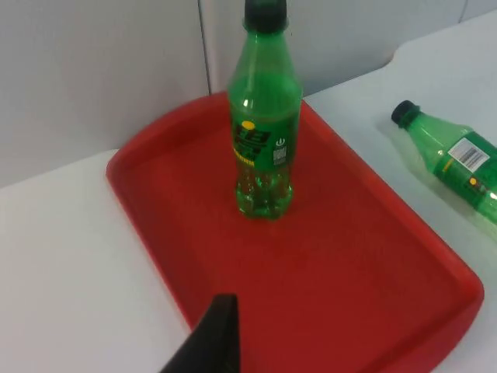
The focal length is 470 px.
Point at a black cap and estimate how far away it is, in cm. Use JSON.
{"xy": [265, 15], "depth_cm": 31.9}
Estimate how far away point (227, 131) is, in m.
0.58
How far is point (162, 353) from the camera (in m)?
0.43
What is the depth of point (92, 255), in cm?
48.7
